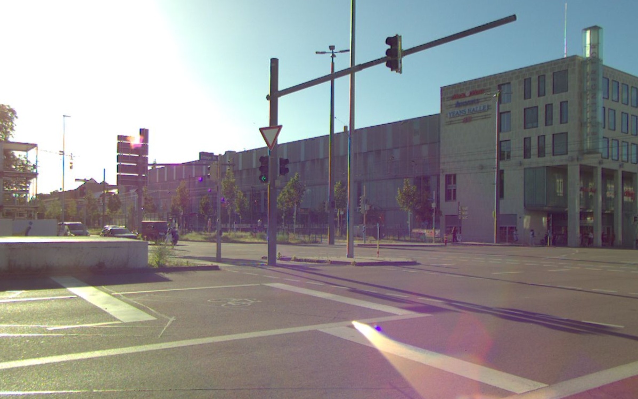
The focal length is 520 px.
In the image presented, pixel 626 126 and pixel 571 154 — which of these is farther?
pixel 626 126

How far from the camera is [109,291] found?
9086 mm

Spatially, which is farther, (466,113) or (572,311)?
(466,113)

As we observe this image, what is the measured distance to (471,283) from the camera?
490 inches

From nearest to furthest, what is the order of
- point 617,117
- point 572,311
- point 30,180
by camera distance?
1. point 572,311
2. point 30,180
3. point 617,117

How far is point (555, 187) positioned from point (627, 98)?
15.9 meters

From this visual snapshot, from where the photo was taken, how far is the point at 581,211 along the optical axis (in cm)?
7837

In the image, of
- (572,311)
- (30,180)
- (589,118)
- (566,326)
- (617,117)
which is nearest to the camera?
(566,326)

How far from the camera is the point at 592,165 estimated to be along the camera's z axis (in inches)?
2683

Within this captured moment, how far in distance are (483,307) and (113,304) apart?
6.10 m

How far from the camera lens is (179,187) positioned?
59.0 m

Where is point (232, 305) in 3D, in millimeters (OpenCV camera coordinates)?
(-1413, 1650, 8340)

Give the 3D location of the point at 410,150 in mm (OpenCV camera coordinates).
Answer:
(13284, -6965, 80888)

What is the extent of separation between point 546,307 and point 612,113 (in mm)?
70876

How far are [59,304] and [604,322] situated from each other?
812cm

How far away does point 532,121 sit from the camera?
6810 centimetres

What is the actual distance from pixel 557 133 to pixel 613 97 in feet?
37.2

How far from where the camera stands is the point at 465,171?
7418cm

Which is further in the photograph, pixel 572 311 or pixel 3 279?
pixel 3 279

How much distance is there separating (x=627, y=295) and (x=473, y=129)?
64588 millimetres

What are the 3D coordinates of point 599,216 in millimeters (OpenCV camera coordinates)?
(39330, 2436, 80741)

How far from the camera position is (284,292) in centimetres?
966

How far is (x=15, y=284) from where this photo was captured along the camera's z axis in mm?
9504
